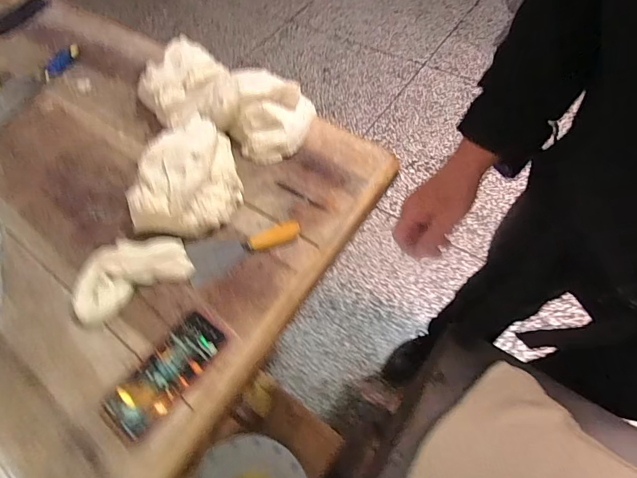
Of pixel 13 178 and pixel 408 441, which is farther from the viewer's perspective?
pixel 13 178

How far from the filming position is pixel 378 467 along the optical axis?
911 mm

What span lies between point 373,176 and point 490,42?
6.108 ft

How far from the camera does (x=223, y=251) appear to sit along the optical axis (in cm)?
56.5

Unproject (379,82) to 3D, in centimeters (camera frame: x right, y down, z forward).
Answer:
(30.1, -78.5, 189.6)

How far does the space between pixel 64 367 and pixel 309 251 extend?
0.373 meters

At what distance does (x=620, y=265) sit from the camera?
0.455 meters

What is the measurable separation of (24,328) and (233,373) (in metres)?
0.311

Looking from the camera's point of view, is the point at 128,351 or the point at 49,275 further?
the point at 49,275

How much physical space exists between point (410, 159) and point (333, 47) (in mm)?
876

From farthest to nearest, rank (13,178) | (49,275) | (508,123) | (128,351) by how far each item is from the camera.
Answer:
(13,178), (49,275), (128,351), (508,123)

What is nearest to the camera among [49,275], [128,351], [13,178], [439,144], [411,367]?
[128,351]

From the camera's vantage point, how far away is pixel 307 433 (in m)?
0.683

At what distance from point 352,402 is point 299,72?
1.612 metres

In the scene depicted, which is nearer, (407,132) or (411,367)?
(411,367)

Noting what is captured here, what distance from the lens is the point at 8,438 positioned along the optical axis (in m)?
0.455

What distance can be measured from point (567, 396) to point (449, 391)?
168 mm

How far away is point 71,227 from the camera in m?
0.604

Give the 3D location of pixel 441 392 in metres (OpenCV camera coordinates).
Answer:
(0.180, 0.226, 0.561)

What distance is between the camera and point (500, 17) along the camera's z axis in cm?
215.2

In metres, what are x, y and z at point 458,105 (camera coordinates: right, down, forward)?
(0.653, -0.626, 1.789)

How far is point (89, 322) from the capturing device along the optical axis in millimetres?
511

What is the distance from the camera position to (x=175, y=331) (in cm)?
50.6
